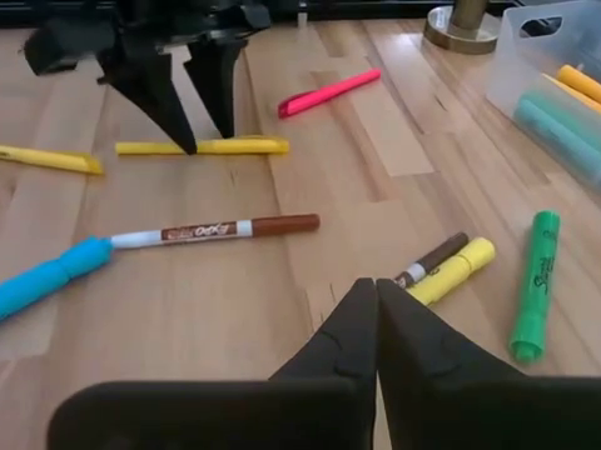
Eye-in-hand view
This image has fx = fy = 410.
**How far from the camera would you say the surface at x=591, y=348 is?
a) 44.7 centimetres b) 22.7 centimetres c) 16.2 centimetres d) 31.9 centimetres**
b

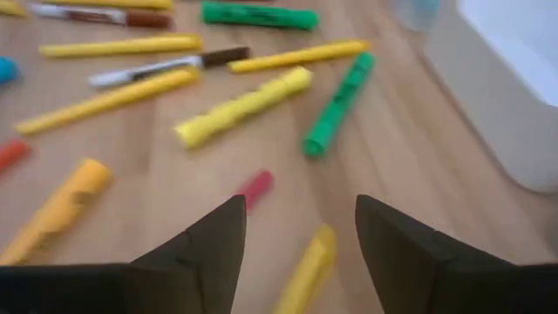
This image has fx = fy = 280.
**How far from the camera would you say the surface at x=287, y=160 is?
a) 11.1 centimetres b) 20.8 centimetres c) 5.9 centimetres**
b

